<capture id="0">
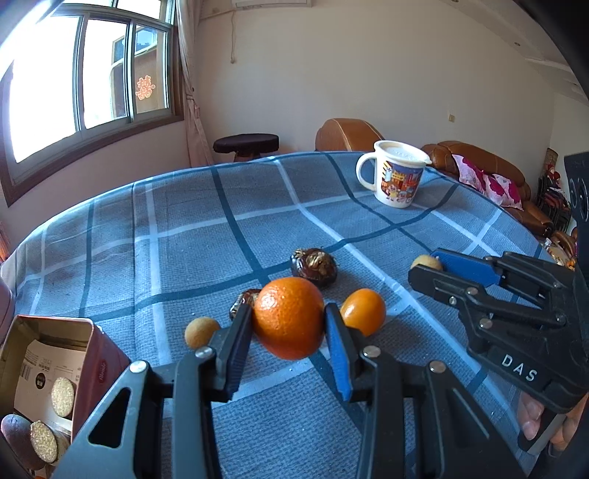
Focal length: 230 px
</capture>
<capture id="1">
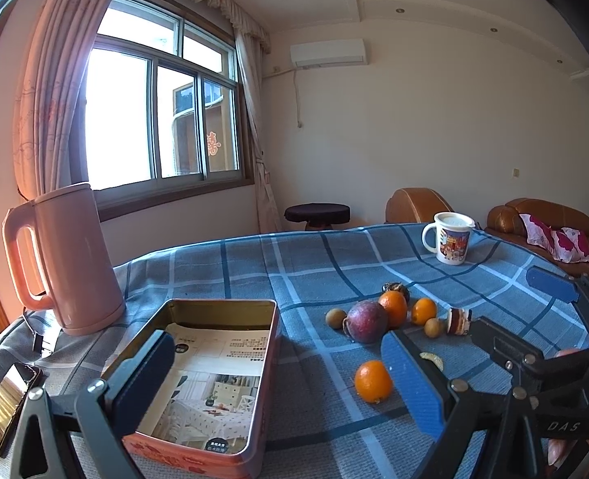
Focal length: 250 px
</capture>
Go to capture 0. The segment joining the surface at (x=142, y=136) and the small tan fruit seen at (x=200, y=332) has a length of 1777 mm.
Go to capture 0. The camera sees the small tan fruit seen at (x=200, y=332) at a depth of 143 mm.
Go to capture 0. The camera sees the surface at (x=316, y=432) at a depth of 105 mm.
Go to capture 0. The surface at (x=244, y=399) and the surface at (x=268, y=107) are 2449 mm apart.
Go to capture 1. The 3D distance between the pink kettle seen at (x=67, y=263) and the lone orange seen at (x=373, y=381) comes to 421 mm.
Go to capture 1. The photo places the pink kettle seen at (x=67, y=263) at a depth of 254 mm.
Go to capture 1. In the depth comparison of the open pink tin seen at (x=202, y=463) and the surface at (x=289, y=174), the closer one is the open pink tin seen at (x=202, y=463).
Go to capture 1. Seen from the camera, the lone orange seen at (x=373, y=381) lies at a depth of 181 mm.
